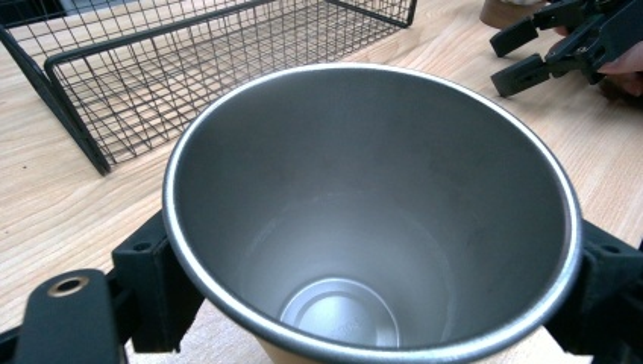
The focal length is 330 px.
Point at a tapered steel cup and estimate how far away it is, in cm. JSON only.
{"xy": [372, 220], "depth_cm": 12.2}
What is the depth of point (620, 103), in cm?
29.4
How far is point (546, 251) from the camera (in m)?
0.061
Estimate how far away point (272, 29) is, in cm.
39.4
